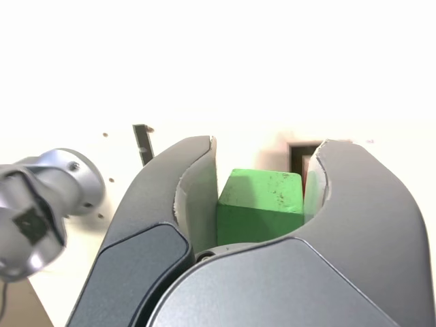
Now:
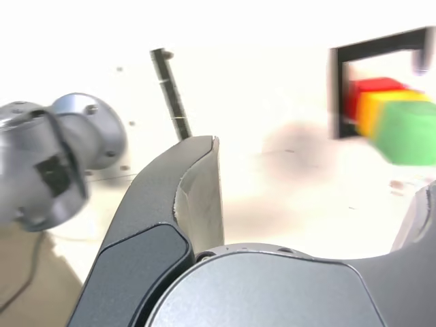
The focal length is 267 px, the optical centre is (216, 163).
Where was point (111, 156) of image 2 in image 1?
[89, 206]
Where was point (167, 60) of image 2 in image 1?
[149, 133]
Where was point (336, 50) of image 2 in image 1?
[293, 146]
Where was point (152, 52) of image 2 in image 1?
[134, 126]
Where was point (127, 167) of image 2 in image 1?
[104, 216]
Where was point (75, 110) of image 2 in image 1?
[59, 164]
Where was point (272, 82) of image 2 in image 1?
[237, 164]
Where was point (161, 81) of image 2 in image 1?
[140, 151]
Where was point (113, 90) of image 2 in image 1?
[97, 151]
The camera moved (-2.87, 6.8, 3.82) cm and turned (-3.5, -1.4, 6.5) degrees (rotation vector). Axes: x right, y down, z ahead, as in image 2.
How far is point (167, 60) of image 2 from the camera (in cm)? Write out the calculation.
In image 1: (149, 133)
Lens distortion: small
Corrected for the turn = (149, 133) rotated by (3.5, 1.4, -6.5) degrees = (151, 124)
Parallax in y = 124 - 60 = 64 px
Pixels from centre = 124 - 163 = -39 px
Depth = (focal length * move down - pixels from centre * move ahead) / parallax = (267 * 6.8 - (-39) * 3.82) / 64 = (1815.6 - (-148.98)) / 64 = 1964.58 / 64 = 30.7 cm
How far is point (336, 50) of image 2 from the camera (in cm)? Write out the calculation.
In image 1: (293, 146)
Lens distortion: small
Corrected for the turn = (293, 146) rotated by (3.5, 1.4, -6.5) degrees = (297, 120)
Parallax in y = 120 - 50 = 70 px
Pixels from centre = 120 - 163 = -43 px
Depth = (focal length * move down - pixels from centre * move ahead) / parallax = (267 * 6.8 - (-43) * 3.82) / 70 = (1815.6 - (-164.26)) / 70 = 1979.86 / 70 = 28.3 cm
